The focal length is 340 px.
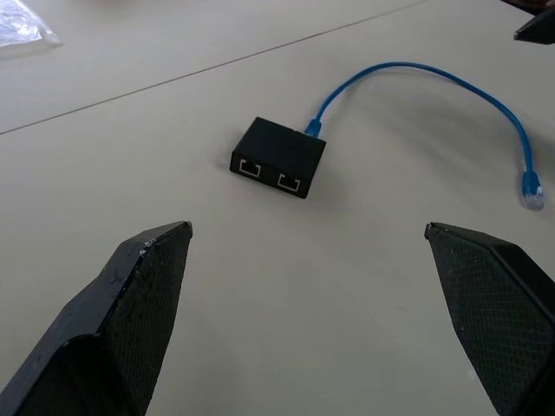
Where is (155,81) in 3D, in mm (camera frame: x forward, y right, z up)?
(251, -90, 94)

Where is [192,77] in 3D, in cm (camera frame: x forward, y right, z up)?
(26.1, -6.5, 10.1)

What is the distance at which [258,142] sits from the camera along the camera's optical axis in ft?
0.695

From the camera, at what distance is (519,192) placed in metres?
0.247

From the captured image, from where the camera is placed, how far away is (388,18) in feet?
1.237

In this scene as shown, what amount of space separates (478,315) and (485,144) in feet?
0.805

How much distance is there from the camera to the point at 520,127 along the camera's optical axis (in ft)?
0.948

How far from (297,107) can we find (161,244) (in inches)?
8.02

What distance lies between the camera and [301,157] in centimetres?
21.1

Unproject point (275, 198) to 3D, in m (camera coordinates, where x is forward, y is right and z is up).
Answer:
(0.206, -0.001, 0.006)

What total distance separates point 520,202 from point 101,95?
302 mm

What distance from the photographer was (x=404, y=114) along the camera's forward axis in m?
0.277

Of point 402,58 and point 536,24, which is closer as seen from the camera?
point 536,24

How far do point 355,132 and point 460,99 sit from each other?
0.126 meters

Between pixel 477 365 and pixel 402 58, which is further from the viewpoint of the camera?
pixel 402 58

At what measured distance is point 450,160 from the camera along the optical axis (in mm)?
254

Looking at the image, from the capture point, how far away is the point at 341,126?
0.254 m

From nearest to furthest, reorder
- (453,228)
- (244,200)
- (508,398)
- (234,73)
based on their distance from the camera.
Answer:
(508,398)
(453,228)
(244,200)
(234,73)

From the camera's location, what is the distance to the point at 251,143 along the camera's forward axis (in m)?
0.211

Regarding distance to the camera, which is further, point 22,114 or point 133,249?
point 22,114

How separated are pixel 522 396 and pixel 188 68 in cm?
27.5

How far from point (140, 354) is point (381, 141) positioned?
8.92 inches

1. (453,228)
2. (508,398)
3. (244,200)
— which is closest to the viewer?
(508,398)
